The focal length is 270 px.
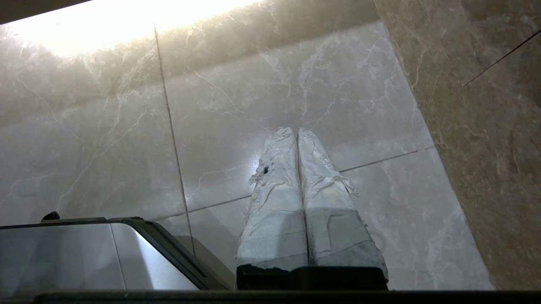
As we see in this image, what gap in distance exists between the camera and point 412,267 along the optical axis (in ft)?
1.815

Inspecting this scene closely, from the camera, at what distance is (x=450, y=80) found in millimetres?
494

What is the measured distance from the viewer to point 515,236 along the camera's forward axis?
452mm

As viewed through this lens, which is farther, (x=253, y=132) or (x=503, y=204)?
(x=253, y=132)

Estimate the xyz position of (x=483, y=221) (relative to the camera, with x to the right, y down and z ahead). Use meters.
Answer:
(0.409, 0.134, 0.516)

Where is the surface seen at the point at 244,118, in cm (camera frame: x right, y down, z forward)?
(-6.4, -8.0, 64.3)

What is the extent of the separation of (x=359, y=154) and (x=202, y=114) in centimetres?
37.8

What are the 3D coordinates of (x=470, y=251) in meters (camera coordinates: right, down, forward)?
(0.414, 0.206, 0.555)

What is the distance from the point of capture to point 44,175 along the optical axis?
64.0 cm

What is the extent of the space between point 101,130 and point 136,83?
14.4 centimetres

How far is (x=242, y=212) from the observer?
0.599 m

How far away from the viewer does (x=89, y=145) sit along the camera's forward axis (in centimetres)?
65.1

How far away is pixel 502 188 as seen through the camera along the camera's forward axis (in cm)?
44.9

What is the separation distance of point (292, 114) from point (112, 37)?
0.525 m

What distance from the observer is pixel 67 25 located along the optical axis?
73.1 centimetres

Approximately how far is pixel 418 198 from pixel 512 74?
0.953 feet

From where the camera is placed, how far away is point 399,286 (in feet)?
1.818

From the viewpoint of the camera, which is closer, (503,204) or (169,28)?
(503,204)

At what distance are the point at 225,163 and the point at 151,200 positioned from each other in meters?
0.187

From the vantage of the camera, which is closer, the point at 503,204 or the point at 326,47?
the point at 503,204

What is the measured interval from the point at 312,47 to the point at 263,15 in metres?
0.157
